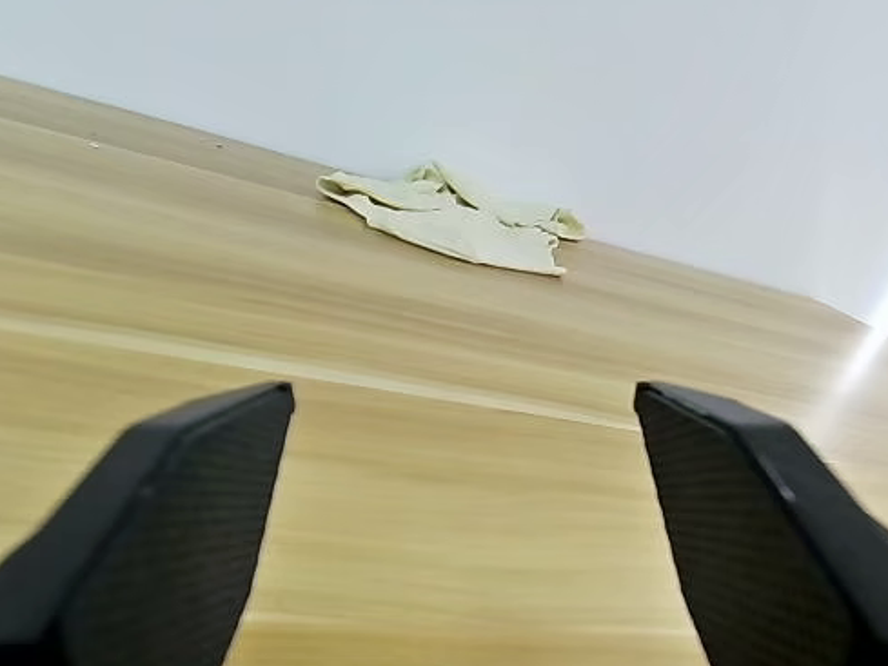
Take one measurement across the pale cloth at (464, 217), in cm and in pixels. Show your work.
Real size ~ 24.3 cm
Edge pixels: (337, 172), (552, 249)
Size in the image = sqrt((552 - 337)**2 + (249 - 172)**2) = 228 px
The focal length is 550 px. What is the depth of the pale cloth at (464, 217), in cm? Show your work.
Depth = focal length * real size / size in the image = 550 * 24.3 / 228 = 58.6 cm
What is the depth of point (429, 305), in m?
0.375
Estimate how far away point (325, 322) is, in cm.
31.1
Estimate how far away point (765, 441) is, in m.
0.068
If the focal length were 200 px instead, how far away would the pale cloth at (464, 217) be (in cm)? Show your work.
Depth = focal length * real size / size in the image = 200 * 24.3 / 228 = 21.3 cm
